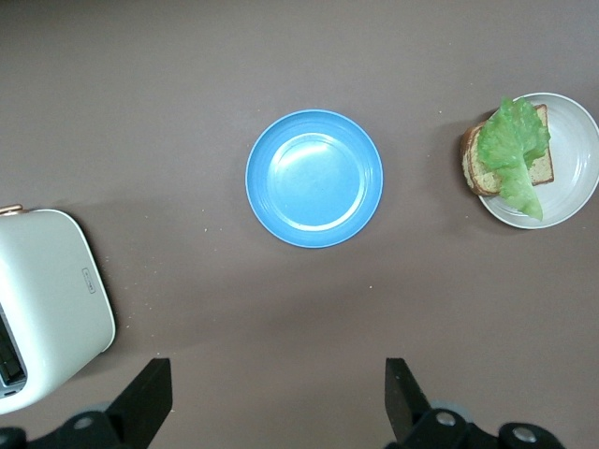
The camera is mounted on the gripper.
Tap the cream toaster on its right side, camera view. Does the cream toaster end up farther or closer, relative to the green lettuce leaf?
Farther

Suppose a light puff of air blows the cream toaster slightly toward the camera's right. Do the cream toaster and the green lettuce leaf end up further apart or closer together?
Closer together

